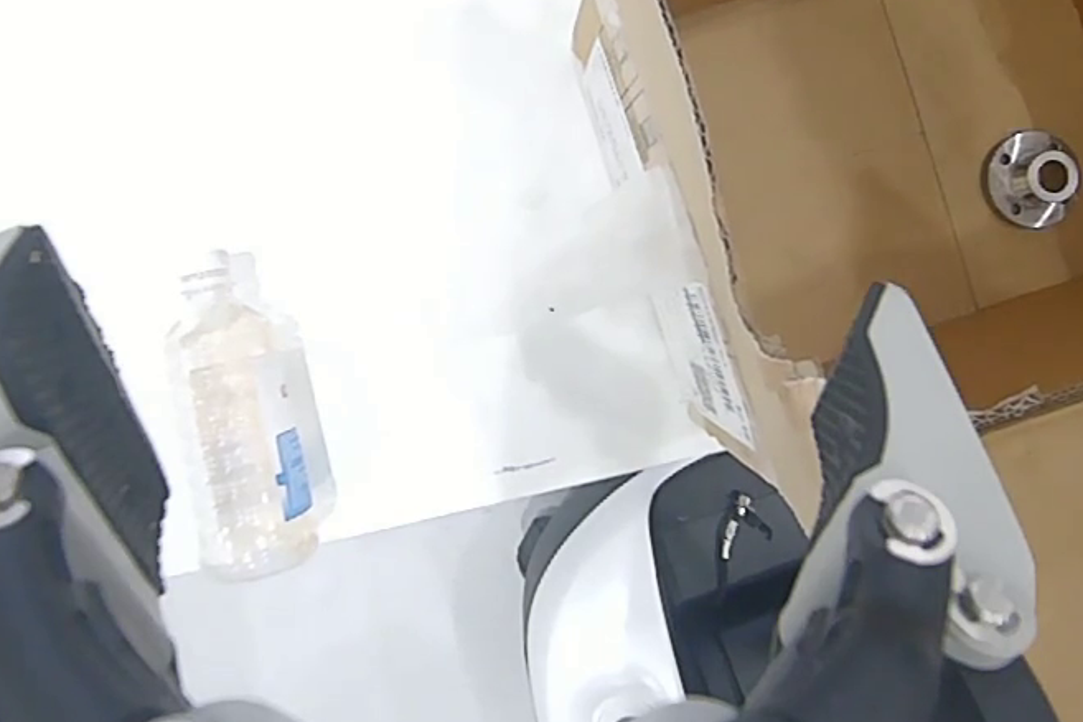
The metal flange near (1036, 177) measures 0.05 meters across.
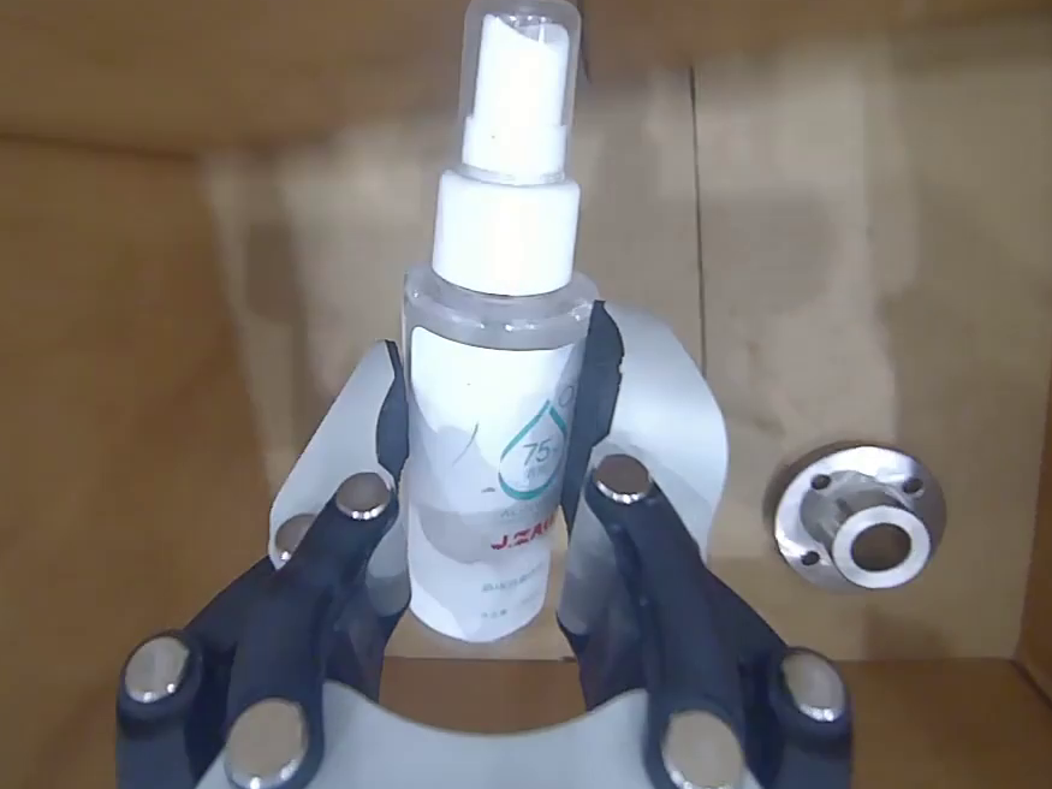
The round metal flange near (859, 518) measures 0.06 meters across.
